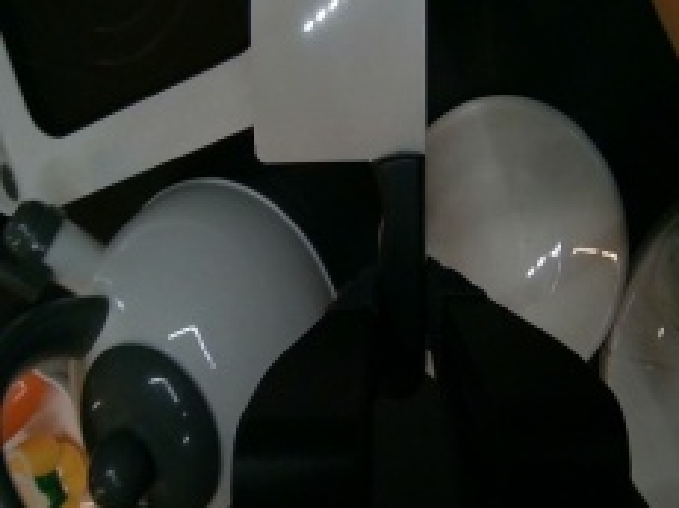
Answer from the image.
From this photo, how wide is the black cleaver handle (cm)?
Approximately 1.3 centimetres

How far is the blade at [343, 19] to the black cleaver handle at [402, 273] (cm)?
Approximately 5.1 centimetres

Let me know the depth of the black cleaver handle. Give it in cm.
Approximately 12.3 centimetres

